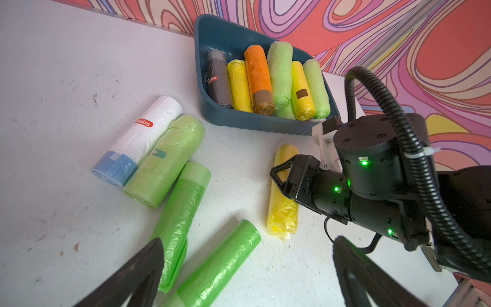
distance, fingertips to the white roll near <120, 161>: 0.202 metres
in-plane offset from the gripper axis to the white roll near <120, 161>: 0.158 metres left; 0.020 metres down
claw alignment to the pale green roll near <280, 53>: 0.078 metres right; 0.096 metres up
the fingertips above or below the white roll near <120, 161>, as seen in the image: below
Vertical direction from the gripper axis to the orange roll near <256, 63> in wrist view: up
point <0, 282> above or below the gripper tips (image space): below
